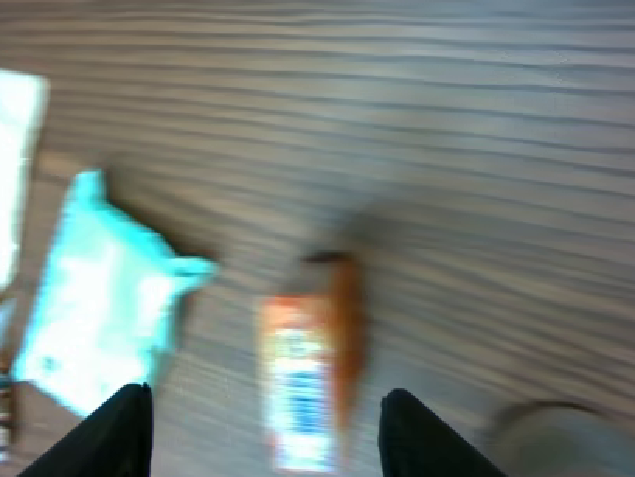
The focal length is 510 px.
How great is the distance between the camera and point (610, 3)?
0.194 metres

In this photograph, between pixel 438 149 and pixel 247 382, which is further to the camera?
pixel 247 382

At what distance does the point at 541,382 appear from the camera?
0.225 meters

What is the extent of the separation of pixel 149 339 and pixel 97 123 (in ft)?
0.364

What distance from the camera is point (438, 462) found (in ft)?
0.223

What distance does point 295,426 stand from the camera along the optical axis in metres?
0.193

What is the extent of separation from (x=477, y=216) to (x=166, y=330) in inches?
5.84

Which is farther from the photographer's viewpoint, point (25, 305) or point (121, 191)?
point (25, 305)

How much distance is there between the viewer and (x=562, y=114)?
0.671 ft

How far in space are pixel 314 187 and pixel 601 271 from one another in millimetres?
122

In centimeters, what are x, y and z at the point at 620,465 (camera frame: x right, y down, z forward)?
(10.8, 8.1, 19.2)

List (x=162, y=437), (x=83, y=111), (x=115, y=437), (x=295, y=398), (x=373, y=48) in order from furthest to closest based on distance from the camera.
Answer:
(x=162, y=437) → (x=83, y=111) → (x=373, y=48) → (x=295, y=398) → (x=115, y=437)

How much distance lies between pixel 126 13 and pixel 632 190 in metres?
0.231

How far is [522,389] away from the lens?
22.7 cm

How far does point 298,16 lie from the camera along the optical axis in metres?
0.216

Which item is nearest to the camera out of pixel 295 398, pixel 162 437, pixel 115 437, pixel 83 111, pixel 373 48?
pixel 115 437

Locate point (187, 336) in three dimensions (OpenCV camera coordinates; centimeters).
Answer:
(-6.7, 5.0, 25.5)

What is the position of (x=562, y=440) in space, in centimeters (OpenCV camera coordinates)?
(9.4, 7.8, 20.4)

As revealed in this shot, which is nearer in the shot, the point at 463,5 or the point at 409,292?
the point at 463,5

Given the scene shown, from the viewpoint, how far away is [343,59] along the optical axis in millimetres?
216

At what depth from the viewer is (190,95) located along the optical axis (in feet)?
0.758

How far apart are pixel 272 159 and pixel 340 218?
0.041 metres

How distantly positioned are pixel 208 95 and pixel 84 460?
0.633 ft
